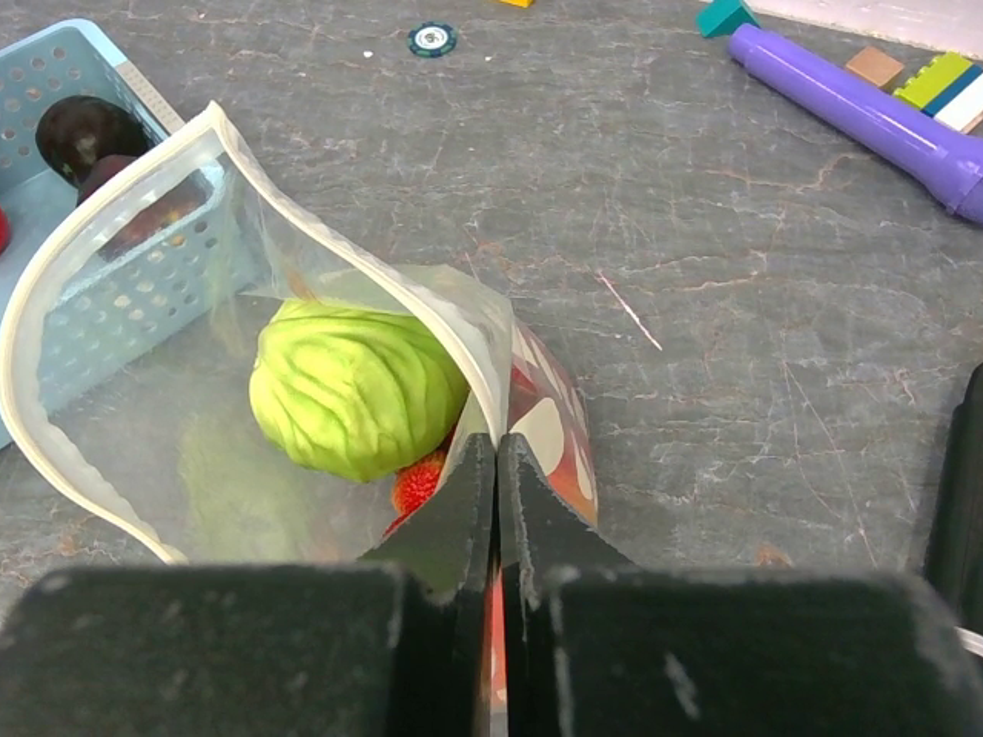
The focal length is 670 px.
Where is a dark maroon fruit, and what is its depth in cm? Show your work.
Position in the image: (89, 131)
Opposite edges: (42, 157), (130, 113)
Apparent span = √((130 − 42)² + (157 − 113)²) = 98 px
Actual span ≈ 6.4 cm
Distance = focal length × actual span ÷ apparent span = 670 × 6.4 ÷ 98 = 43.8 cm
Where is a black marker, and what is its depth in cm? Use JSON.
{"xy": [976, 487], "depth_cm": 34.1}
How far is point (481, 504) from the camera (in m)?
0.10
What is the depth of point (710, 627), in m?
0.03
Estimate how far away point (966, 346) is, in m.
0.41
